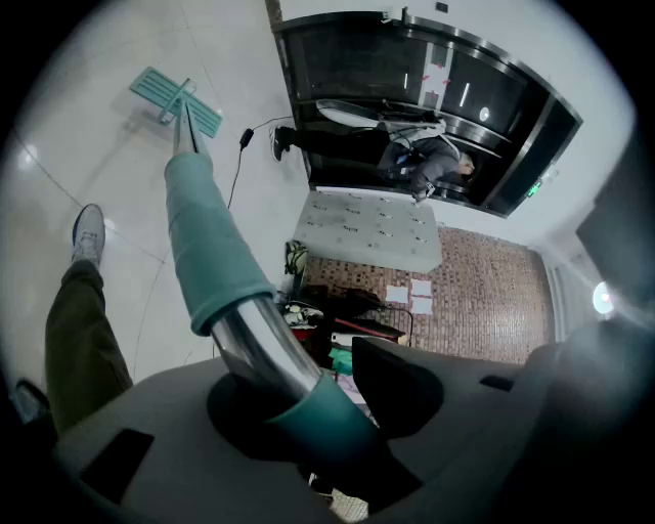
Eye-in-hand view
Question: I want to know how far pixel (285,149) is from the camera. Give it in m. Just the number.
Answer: 1.17

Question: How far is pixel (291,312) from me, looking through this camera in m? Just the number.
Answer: 1.46

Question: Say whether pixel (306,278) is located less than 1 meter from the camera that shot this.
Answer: no

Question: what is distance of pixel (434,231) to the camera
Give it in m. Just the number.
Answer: 1.73

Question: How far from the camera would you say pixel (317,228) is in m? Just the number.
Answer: 1.83

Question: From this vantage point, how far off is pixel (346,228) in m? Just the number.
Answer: 1.80

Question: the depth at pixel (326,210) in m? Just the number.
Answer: 1.93

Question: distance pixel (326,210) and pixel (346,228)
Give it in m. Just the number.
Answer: 0.38

